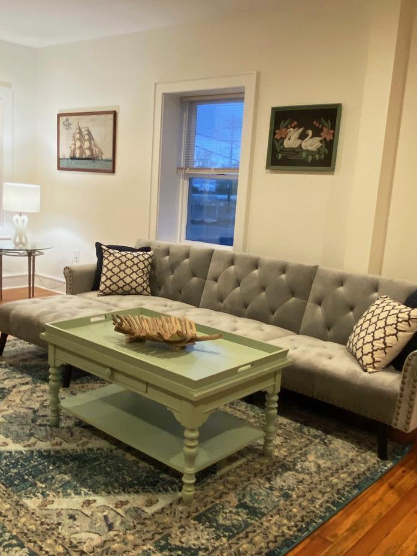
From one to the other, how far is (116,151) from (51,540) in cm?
388

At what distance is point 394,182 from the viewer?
11.5ft

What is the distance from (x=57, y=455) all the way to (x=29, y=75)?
4.59 metres

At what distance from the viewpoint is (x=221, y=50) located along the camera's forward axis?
423 cm

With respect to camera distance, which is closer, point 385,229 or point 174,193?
point 385,229

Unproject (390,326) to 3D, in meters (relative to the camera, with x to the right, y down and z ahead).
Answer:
(0.92, 0.25, 2.76)

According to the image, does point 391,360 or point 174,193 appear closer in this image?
point 391,360

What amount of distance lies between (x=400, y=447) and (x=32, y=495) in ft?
6.04

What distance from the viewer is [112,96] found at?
5043 mm

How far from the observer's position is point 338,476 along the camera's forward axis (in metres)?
2.47

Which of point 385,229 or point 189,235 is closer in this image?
point 385,229

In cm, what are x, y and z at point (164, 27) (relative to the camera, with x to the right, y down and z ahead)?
(-38, -213, 457)

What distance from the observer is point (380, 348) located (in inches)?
108

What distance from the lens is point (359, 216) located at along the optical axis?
11.5 feet

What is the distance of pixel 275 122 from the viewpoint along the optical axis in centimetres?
395

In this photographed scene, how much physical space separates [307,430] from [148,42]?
3572mm

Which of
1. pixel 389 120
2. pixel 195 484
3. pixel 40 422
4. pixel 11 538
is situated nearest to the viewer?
pixel 11 538

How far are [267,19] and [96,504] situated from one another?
345 cm

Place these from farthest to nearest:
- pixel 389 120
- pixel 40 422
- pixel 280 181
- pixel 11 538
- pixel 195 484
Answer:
1. pixel 280 181
2. pixel 389 120
3. pixel 40 422
4. pixel 195 484
5. pixel 11 538

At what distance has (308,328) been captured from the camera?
135 inches

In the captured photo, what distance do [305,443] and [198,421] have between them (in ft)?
2.99

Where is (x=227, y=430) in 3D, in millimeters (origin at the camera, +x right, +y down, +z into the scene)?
(89, 706, 2475)

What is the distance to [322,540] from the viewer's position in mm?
2030
